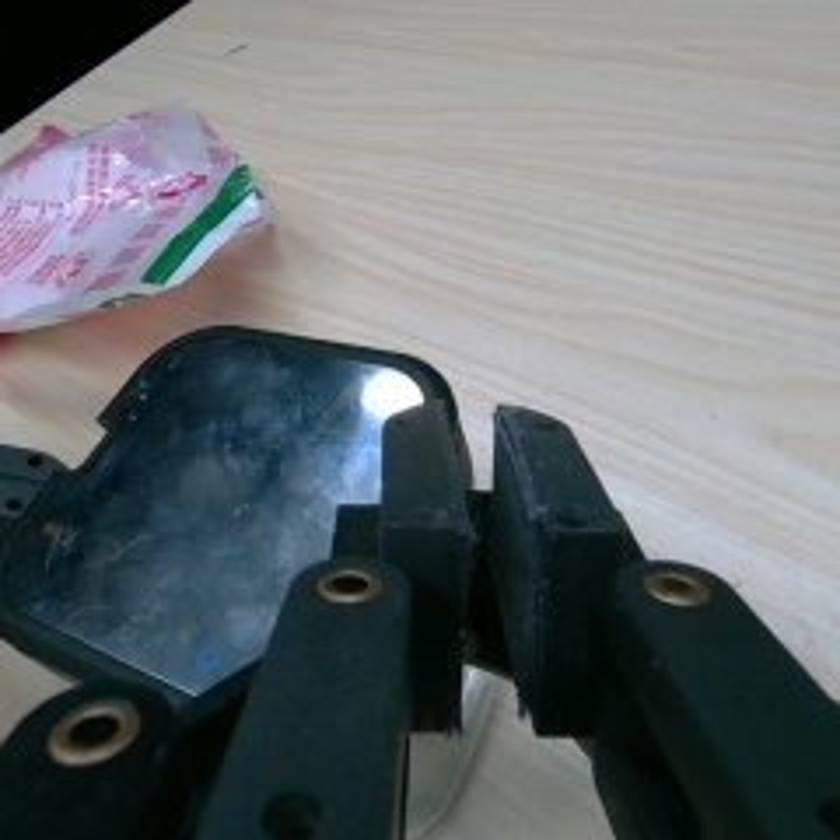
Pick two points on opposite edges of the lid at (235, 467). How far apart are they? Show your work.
Actual size ≈ 6.7 cm
Edges: (67, 670), (338, 344)
Size in pixels = √((338 − 67)² + (670 − 344)²) = 424 px
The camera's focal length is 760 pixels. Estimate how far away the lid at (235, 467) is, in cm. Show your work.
Depth = focal length × actual size / size in pixels = 760 × 6.7 / 424 = 12.0 cm
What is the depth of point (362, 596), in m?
0.068
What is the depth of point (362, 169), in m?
0.349
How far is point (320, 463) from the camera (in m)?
0.117
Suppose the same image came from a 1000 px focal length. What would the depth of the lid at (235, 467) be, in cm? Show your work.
Depth = focal length × actual size / size in pixels = 1000 × 6.7 / 424 = 15.8 cm
